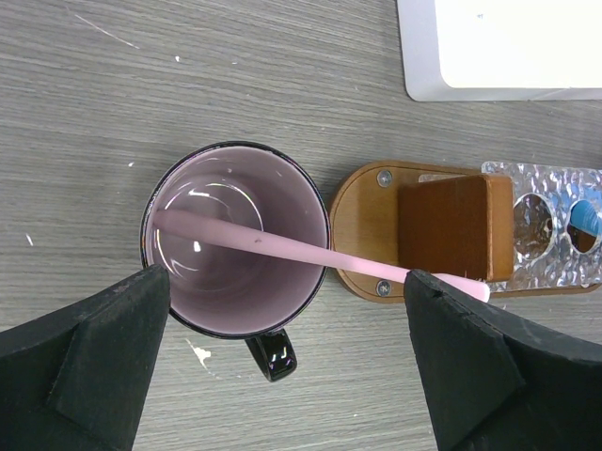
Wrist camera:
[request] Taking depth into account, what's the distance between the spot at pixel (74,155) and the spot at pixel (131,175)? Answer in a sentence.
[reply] A straight line from the spot at pixel (74,155) to the spot at pixel (131,175) would be 1.3 inches long.
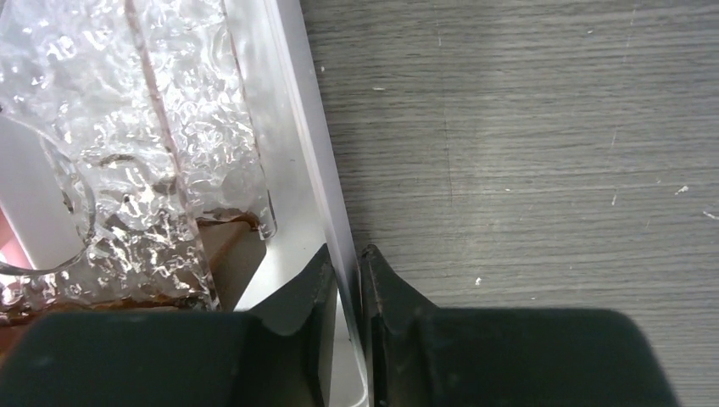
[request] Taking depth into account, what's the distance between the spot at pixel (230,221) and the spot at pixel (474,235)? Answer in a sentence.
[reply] A straight line from the spot at pixel (230,221) to the spot at pixel (474,235) would be 3.9 inches long.
